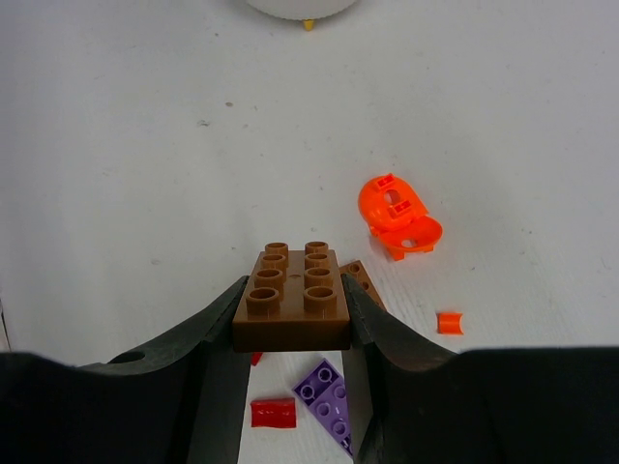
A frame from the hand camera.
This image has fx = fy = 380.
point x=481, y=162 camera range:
12.7 in.
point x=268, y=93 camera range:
12.9 in.
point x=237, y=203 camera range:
12.1 in.
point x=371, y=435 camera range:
2.7 in.
